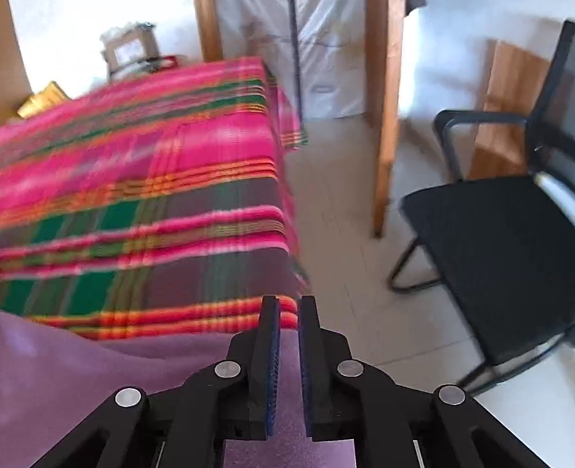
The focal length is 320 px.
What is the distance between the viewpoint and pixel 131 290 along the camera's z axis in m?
0.18

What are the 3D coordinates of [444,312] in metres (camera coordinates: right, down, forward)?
(0.481, 0.245, 0.898)

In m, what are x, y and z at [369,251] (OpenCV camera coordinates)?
(0.284, 0.063, 1.106)

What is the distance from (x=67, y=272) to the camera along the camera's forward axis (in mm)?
196

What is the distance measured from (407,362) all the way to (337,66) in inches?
61.14

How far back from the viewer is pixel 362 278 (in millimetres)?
1028

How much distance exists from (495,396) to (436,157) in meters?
1.12

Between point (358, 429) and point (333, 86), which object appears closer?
point (358, 429)

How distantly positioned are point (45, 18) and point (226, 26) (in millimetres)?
955

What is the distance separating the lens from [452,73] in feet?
3.59

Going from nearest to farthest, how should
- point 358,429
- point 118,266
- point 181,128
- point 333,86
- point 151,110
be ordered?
1. point 358,429
2. point 118,266
3. point 181,128
4. point 151,110
5. point 333,86

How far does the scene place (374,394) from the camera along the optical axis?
6.9cm

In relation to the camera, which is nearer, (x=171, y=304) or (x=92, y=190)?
(x=171, y=304)

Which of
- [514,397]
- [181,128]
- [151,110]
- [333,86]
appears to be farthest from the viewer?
[333,86]

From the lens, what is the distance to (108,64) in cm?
109.0

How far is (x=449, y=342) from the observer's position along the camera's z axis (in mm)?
824

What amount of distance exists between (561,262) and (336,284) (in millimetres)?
676

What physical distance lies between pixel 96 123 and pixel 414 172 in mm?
1359

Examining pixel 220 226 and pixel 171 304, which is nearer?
pixel 171 304

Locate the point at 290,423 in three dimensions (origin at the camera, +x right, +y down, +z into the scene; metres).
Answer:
(0.001, 0.078, 0.118)

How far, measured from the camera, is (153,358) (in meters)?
0.14

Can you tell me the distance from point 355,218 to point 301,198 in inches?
9.89

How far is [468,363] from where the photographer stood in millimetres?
768
